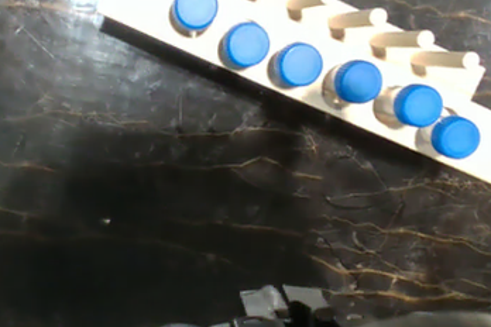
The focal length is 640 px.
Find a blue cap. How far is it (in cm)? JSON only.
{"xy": [453, 136], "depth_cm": 31.0}
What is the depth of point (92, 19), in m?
0.396
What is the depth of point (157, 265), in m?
0.433
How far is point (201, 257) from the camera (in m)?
0.434
